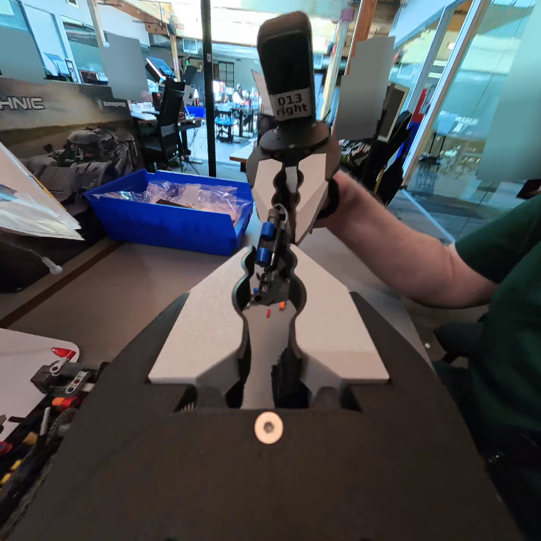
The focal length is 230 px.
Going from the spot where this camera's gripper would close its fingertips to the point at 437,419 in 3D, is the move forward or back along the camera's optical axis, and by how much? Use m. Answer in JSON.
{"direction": "back", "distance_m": 0.098}

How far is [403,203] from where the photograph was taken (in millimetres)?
3353

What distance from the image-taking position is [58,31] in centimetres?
457.3

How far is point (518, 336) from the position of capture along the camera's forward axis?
0.262 m

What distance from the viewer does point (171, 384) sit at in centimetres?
6.2

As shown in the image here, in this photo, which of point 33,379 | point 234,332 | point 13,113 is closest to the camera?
point 234,332

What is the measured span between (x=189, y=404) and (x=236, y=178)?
11.846ft

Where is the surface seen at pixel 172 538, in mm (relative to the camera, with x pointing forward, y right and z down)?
(36, -16, 43)

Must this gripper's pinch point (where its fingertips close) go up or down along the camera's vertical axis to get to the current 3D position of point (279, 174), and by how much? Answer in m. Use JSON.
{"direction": "up", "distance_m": 0.074}

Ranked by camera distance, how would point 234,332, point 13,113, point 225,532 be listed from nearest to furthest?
point 225,532 → point 234,332 → point 13,113

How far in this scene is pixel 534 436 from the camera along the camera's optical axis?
0.220 meters

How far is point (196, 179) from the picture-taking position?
58.7 cm

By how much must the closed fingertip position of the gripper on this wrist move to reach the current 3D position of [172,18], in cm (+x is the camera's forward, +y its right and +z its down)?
(465.5, -206.8, -531.6)

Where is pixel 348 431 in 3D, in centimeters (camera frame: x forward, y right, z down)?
(4.9, 1.7, 3.4)

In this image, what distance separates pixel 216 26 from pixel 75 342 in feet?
23.094

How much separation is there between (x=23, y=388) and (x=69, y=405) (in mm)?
77

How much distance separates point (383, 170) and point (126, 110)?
1.848 meters

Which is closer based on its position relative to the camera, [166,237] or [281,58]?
[281,58]

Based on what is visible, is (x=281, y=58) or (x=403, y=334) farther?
(x=403, y=334)

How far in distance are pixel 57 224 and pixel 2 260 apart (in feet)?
0.542

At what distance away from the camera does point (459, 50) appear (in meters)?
2.868

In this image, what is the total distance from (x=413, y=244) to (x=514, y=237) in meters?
0.116

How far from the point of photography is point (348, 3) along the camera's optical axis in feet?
14.594

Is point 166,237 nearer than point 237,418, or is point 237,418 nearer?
point 237,418

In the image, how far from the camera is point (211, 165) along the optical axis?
153.1 centimetres

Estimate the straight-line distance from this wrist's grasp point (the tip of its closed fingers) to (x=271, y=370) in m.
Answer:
0.202

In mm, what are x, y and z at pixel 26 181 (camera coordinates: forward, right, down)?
(271, -292, -107)
